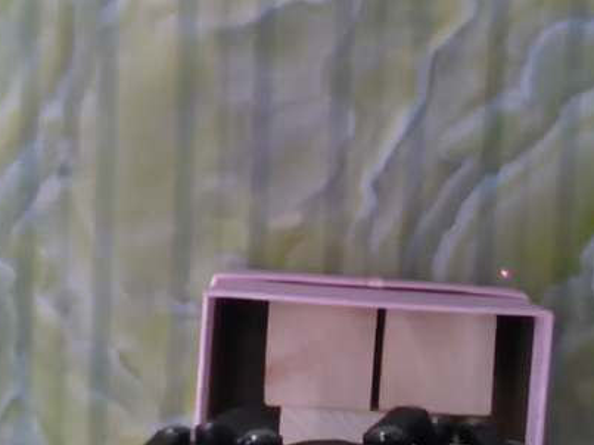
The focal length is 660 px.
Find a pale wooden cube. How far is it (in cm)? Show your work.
Pixel: (438, 352)
Opposite edges: (382, 359), (493, 365)
Size in pixels = √((493 − 382)² + (365 − 359)²) = 111 px
Physical size ≈ 4.8 cm
Distance = focal length × physical size ÷ size in pixels = 660 × 4.8 ÷ 111 = 28.5 cm
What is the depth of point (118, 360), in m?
0.351
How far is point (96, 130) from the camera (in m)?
0.344
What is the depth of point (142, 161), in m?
0.345
